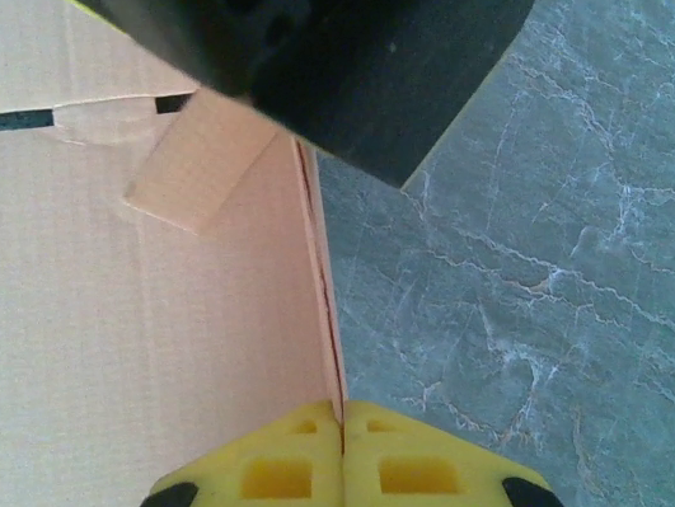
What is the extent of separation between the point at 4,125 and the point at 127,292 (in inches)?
2.10

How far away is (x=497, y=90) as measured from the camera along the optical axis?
0.166 m

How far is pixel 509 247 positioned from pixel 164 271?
4.21 inches

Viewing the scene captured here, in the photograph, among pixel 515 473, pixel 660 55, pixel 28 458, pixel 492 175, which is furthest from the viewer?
pixel 660 55

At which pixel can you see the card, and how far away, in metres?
(123, 313), 0.127 metres

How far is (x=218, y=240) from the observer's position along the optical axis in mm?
132

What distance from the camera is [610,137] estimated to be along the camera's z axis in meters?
0.177

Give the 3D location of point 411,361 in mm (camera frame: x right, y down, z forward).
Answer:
(22, 33, 151)

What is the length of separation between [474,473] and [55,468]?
10.7cm

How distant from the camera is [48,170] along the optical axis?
12.7cm

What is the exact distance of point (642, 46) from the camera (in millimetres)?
184

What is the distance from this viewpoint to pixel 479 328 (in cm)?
15.8

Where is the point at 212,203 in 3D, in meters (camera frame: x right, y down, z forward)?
(-0.033, -0.013, 0.132)

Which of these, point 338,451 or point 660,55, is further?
point 660,55

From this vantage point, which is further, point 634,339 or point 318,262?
point 634,339

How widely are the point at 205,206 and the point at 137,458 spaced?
0.215 ft

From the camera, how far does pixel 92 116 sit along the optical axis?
0.129 meters

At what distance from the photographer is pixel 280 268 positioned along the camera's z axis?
0.135 meters
